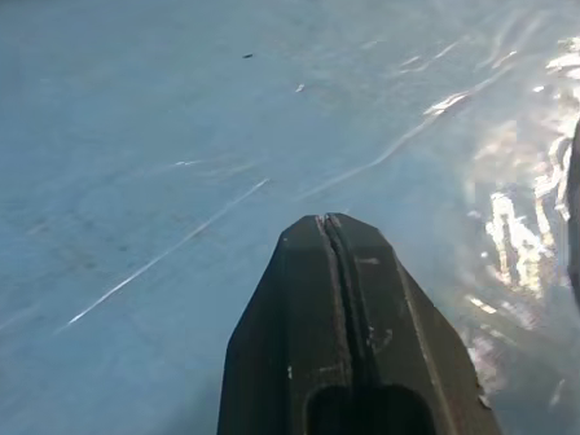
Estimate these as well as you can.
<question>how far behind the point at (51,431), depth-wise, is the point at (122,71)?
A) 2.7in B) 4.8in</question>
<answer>B)</answer>
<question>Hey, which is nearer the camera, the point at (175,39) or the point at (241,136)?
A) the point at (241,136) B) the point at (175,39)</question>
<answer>A)</answer>
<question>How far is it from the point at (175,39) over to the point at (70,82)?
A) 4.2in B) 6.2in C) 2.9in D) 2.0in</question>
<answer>C)</answer>
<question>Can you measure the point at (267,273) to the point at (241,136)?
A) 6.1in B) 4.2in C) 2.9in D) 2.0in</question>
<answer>A)</answer>
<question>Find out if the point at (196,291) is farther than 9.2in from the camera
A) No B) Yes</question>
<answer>A)</answer>
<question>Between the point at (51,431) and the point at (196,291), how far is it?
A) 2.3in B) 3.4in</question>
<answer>A)</answer>
